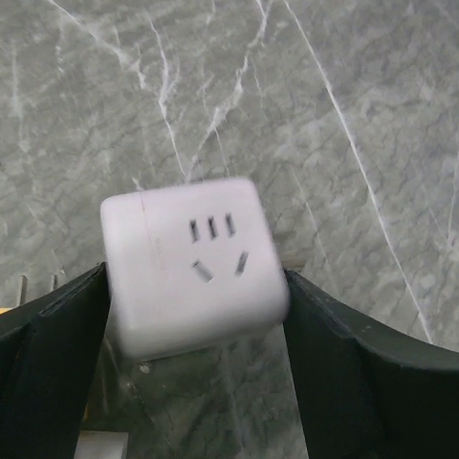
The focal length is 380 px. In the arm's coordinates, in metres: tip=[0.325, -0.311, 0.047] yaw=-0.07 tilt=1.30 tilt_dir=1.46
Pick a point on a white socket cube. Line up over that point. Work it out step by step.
White socket cube: pixel (187, 258)
Spot straight below the gripper: (195, 276)
Offset right in the picture ~ -0.005 m
Offset up in the picture ~ -0.002 m
Picture right, in the arm's axes = (cos(yaw), sin(yaw)) = (cos(-0.07), sin(-0.07)) = (0.998, -0.070)
Picture up, in the arm's axes = (-sin(yaw), cos(yaw)) = (0.070, 0.998)
Move = offset right * picture right + offset up * picture up = -0.005 * (0.998, -0.070) + (-0.002) * (0.070, 0.998) = (-0.005, -0.002) m
Goal = tip + move = (0.325, -0.311) + (-0.005, -0.002) = (0.320, -0.313) m
Length of the move = sqrt((-0.005)**2 + (-0.002)**2) = 0.005 m
Already lined up (within 0.02 m)? 0.005 < 0.02, so yes
